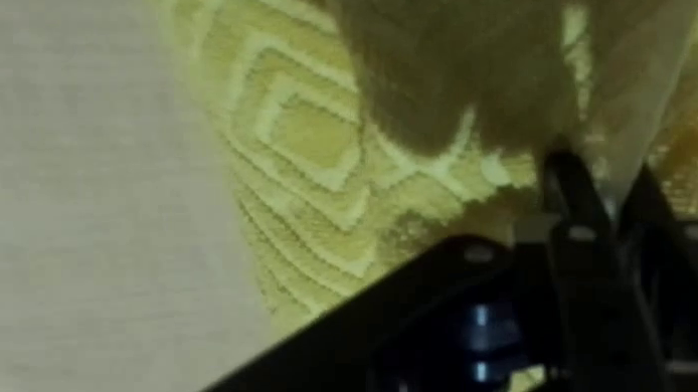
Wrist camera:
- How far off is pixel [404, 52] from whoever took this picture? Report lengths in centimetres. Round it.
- 15 centimetres.
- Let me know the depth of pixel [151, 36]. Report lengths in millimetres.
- 206 millimetres.
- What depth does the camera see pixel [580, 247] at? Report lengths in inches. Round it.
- 5 inches.
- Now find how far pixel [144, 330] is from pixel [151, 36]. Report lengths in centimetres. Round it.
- 11 centimetres.
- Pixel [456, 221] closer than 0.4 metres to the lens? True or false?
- True.
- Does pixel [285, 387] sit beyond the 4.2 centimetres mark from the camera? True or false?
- True.
